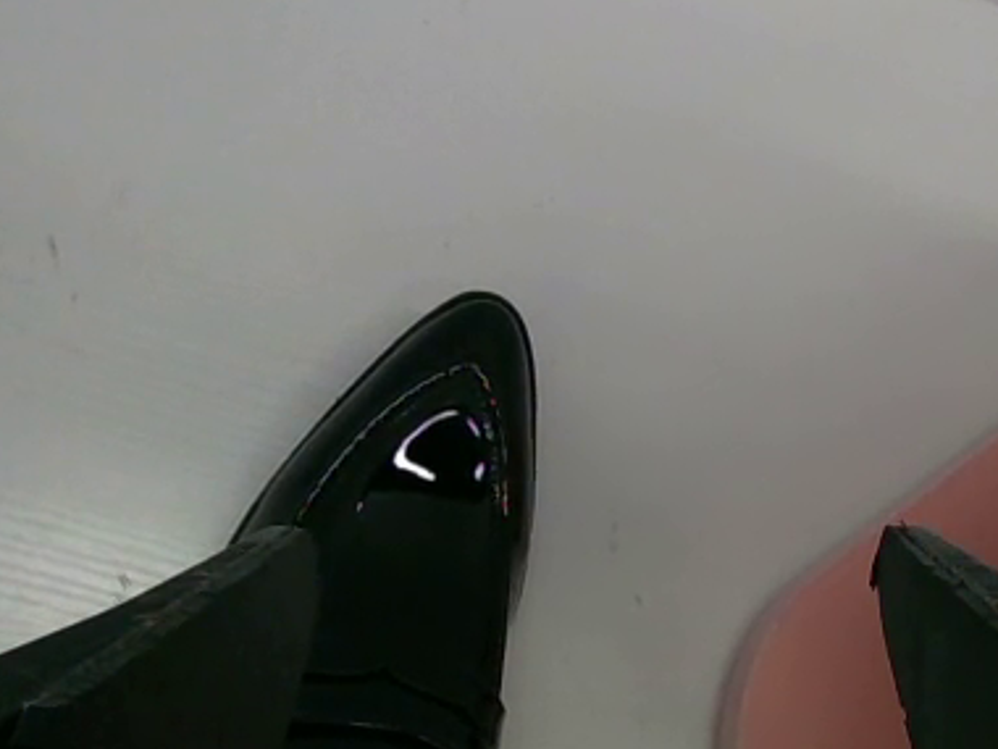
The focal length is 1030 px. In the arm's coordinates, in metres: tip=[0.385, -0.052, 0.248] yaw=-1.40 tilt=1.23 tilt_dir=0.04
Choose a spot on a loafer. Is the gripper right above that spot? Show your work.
Loafer: at (405, 550)
Going straight down, the gripper lands at: (423, 651)
Offset right in the image: about -0.005 m
Offset up in the image: about 0.029 m
Image right, in the arm's axes = (cos(yaw), sin(yaw)) = (cos(-1.40), sin(-1.40)) = (0.170, -0.985)
Image up, in the arm's axes = (-sin(yaw), cos(yaw)) = (0.985, 0.170)
Move = offset right * image right + offset up * image up = -0.005 * (0.170, -0.985) + 0.029 * (0.985, 0.170) = (0.028, 0.010) m
New position = tip + move = (0.385, -0.052) + (0.028, 0.010) = (0.413, -0.042) m
Length of the move = sqrt(0.028^2 + 0.010^2) = 0.030 m
Lined up (within 0.02 m)? 0.030 >= 0.02, so no
